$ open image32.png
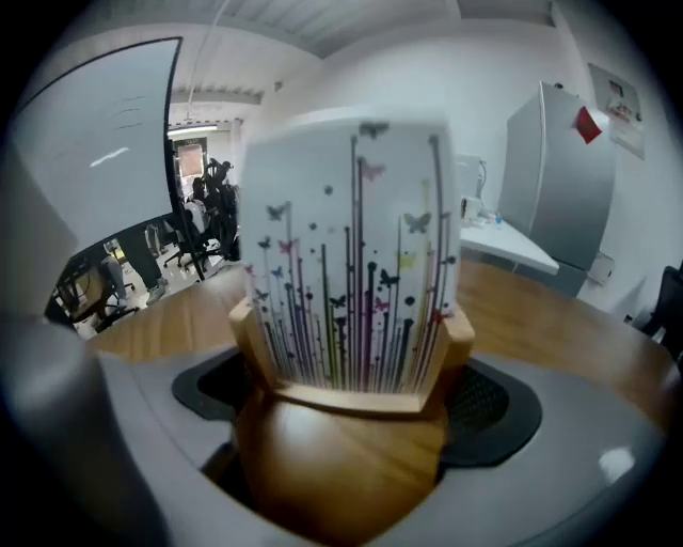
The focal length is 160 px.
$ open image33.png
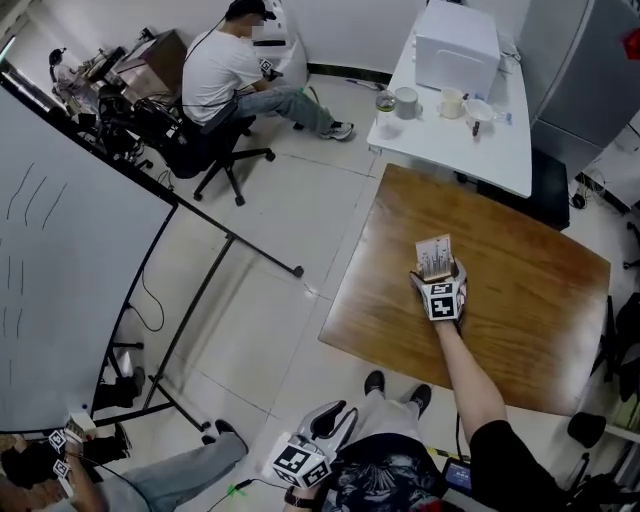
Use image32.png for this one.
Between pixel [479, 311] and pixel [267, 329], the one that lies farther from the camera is pixel [479, 311].
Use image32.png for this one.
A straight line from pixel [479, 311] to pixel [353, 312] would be 16.2 cm long.
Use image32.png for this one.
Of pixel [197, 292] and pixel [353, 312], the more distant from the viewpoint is pixel [197, 292].
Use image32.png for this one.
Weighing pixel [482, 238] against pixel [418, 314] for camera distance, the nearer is pixel [418, 314].
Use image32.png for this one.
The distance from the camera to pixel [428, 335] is 8.0 cm.
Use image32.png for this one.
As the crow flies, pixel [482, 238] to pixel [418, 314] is 39.3 cm.
